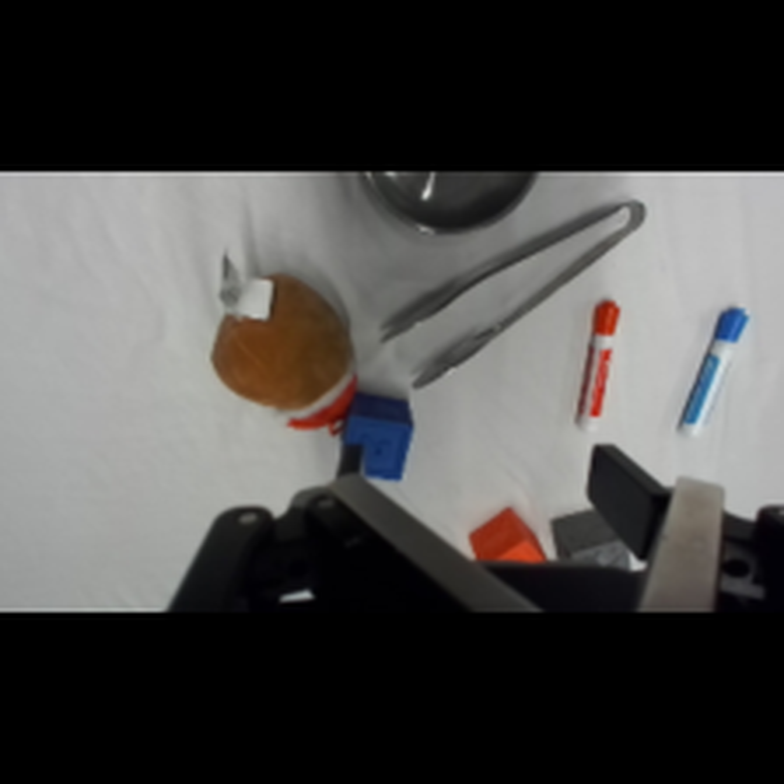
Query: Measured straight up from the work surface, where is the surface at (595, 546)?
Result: 4.0 cm
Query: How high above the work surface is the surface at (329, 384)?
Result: 5.7 cm
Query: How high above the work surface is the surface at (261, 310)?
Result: 7.3 cm
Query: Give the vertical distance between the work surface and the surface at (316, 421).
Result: 3.1 cm
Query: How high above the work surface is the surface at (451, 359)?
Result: 0.0 cm
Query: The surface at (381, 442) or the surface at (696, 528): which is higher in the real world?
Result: the surface at (696, 528)
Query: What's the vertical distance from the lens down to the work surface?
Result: 37.5 cm
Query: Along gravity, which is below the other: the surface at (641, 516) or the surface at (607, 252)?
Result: the surface at (607, 252)
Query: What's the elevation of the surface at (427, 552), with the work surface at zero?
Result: 30.9 cm
